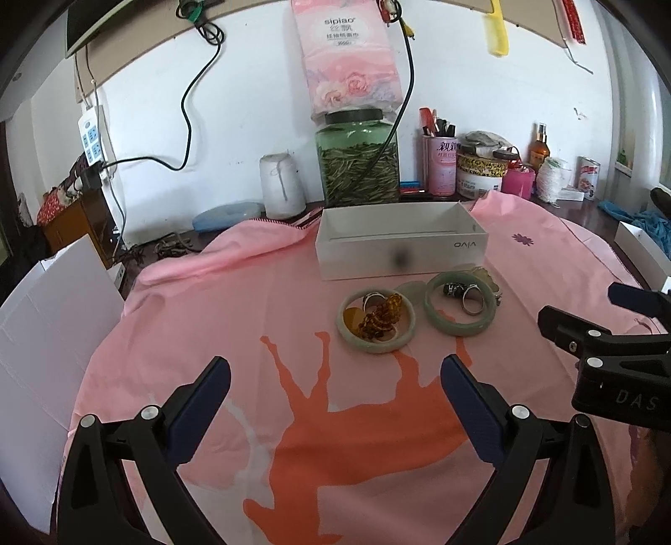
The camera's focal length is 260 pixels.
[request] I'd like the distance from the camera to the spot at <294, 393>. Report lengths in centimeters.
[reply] approximately 17.8 cm
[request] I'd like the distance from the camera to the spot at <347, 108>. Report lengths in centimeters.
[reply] approximately 28.3 cm
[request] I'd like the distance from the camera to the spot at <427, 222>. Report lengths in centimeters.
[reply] approximately 32.9 cm
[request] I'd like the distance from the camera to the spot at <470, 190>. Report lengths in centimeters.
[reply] approximately 42.5 cm
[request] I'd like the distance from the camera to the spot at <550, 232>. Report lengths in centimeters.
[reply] approximately 30.3 cm
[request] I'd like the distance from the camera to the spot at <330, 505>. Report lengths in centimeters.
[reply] approximately 11.0 cm
